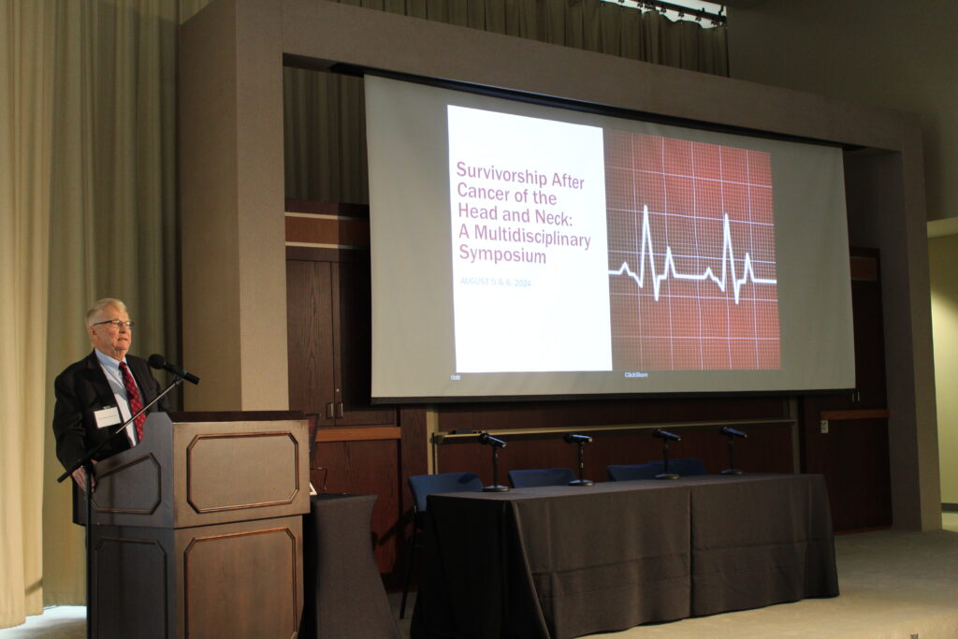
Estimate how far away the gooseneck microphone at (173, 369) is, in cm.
352.5
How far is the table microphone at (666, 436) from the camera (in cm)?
563.3
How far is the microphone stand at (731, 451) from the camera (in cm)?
599.0
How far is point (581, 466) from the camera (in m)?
5.156
